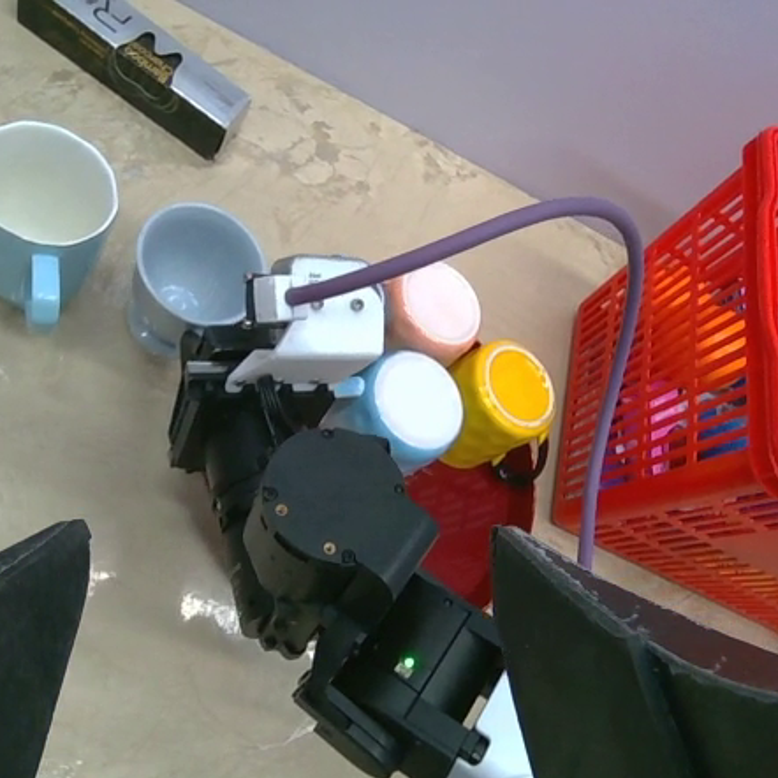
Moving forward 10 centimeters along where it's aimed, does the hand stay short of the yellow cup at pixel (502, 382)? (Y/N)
Y.

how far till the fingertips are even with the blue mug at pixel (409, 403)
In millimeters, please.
Approx. 249 millimeters.

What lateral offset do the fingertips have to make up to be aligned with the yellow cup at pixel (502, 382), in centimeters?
14.7 centimeters to the right.

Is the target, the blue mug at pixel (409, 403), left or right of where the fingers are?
Right.

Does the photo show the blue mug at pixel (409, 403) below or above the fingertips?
Above.

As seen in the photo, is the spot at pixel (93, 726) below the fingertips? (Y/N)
Y.

